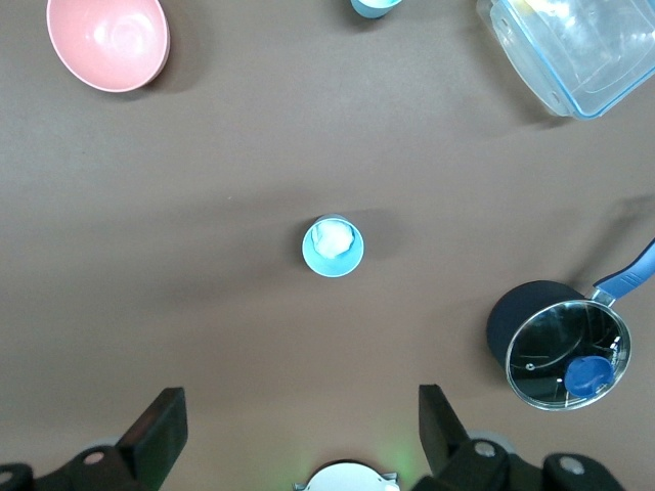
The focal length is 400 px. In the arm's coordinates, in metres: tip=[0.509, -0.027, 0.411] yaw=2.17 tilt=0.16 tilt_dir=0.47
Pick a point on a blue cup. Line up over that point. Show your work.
Blue cup: pixel (329, 266)
Going straight down, the gripper lands at: (325, 209)
Gap right in the picture ≈ 0.006 m
Gap up in the picture ≈ -0.072 m
Picture right, in the arm's axes = (cos(yaw), sin(yaw)) = (cos(2.17), sin(2.17)) = (-0.564, 0.826)
Picture up, in the arm's axes = (-sin(yaw), cos(yaw)) = (-0.826, -0.564)
Move = gap right * picture right + gap up * picture up = 0.006 * (-0.564, 0.826) + (-0.072) * (-0.826, -0.564) = (0.056, 0.046) m
New position = tip + move = (0.509, -0.027) + (0.056, 0.046) = (0.565, 0.019) m
Distance to move = sqrt(0.056^2 + 0.046^2) = 0.072 m
Lined up before the move (within 0.02 m)? 0.072 >= 0.02, so no
